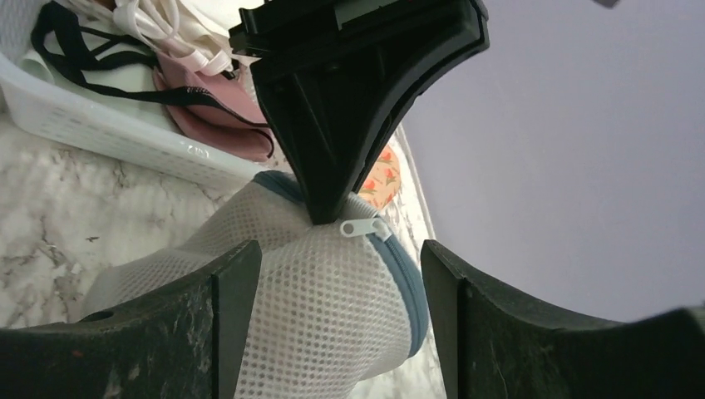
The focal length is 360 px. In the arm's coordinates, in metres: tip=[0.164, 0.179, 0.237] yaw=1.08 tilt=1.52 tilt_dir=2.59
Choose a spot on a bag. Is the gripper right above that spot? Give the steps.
Bag: pixel (338, 322)
Going straight down, the gripper lands at: (284, 269)
Offset right in the image ≈ 0.029 m
Offset up in the image ≈ -0.020 m
Image right, in the arm's axes = (cos(yaw), sin(yaw)) = (cos(1.08), sin(1.08)) = (0.471, 0.882)
Image up, in the arm's axes = (-sin(yaw), cos(yaw)) = (-0.882, 0.471)
Move = offset right · image right + offset up · image up = 0.029 · (0.471, 0.882) + (-0.020) · (-0.882, 0.471) = (0.031, 0.016) m
Target = tip + move = (0.164, 0.179) + (0.031, 0.016) = (0.195, 0.195) m
Length of the move = √(0.031² + 0.016²) = 0.035 m
Lined up (within 0.02 m)? 0.035 ≥ 0.02, so no
